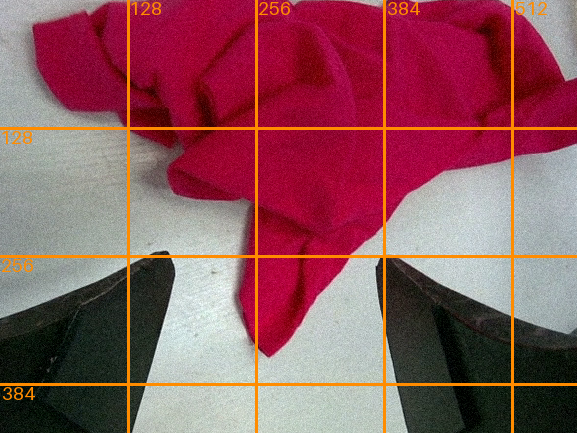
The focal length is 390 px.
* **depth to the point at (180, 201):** 251 mm
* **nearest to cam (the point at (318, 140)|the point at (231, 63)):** the point at (231, 63)
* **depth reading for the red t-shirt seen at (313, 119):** 229 mm
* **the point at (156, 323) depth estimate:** 135 mm
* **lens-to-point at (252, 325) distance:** 278 mm
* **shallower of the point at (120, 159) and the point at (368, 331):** the point at (120, 159)
